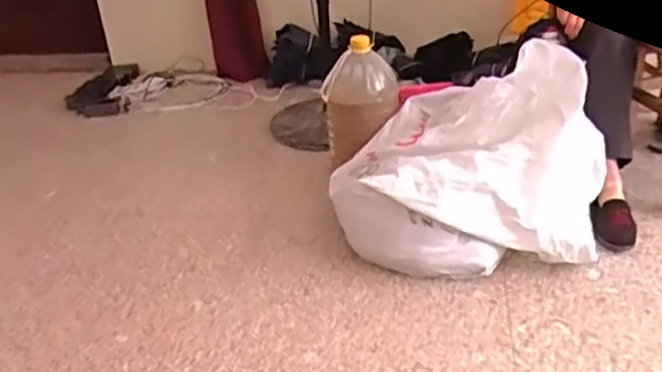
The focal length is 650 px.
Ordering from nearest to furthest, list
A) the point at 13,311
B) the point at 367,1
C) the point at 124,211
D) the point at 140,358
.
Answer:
the point at 140,358, the point at 13,311, the point at 124,211, the point at 367,1

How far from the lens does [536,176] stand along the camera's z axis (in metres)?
1.357

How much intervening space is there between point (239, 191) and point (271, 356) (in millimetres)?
654

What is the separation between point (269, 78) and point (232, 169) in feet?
1.773

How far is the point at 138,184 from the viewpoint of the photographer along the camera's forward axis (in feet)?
6.068

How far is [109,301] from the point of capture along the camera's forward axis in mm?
1397

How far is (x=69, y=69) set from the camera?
7.612 feet

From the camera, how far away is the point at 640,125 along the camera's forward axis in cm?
193.3

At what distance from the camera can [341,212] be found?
1470 millimetres

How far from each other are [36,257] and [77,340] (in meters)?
0.309

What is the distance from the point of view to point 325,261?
4.885 ft

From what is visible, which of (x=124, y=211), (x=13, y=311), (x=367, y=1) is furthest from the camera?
(x=367, y=1)

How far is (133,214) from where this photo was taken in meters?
1.722

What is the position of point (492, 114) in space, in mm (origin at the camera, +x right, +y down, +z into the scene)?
(353, -155, 1420)

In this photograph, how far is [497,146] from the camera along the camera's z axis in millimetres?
1398

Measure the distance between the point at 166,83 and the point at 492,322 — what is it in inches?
60.93

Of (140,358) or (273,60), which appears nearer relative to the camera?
(140,358)

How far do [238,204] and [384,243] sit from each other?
1.623 ft

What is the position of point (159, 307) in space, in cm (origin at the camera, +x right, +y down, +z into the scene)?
(-36.5, 25.8, 138.2)

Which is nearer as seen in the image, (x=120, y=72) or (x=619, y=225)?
(x=619, y=225)

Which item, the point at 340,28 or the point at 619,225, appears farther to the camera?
the point at 340,28

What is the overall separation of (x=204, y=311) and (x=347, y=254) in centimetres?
34.6

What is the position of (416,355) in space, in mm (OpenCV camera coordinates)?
(161, 320, 1226)
